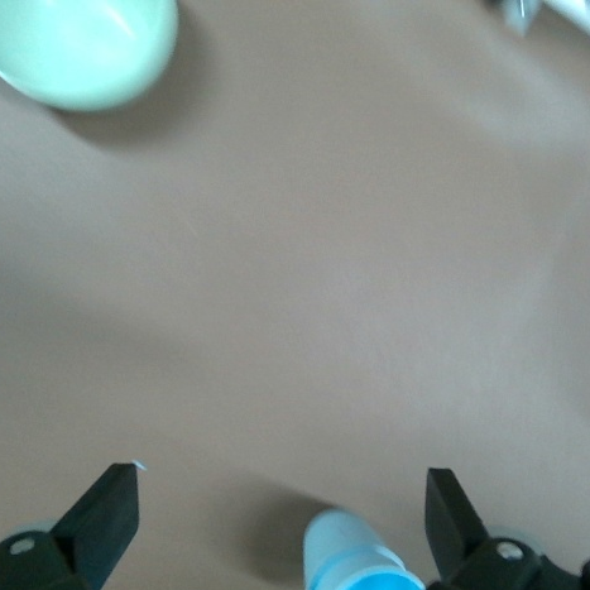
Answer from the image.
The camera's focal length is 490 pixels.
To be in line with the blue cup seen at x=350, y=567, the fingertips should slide 3.3 cm to the right.
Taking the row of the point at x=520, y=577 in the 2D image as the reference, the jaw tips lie above it.
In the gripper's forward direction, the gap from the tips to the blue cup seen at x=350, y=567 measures 13.2 cm.
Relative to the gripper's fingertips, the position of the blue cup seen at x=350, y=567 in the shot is lower.
